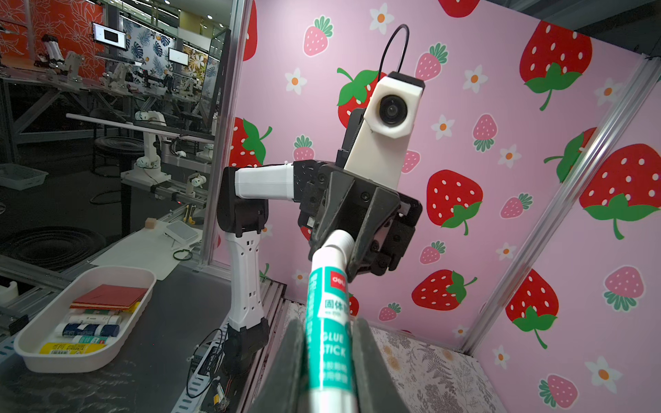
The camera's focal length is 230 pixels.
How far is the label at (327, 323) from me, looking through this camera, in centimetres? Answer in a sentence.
The camera sees the label at (327, 323) at a depth of 7.8 cm.
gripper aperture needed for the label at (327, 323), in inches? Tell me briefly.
For the label at (327, 323), the width is 0.6 in.
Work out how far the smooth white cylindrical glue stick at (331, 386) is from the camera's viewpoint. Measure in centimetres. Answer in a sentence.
Seen from the camera, the smooth white cylindrical glue stick at (331, 386) lies at a depth of 6.2 cm.
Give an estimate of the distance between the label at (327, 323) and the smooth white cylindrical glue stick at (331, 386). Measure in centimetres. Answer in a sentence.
The Euclidean distance from the label at (327, 323) to the smooth white cylindrical glue stick at (331, 386) measures 1.8 cm.
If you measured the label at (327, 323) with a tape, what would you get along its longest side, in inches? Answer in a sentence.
Based on the photo, the length of the label at (327, 323) is estimated at 1.7 in.
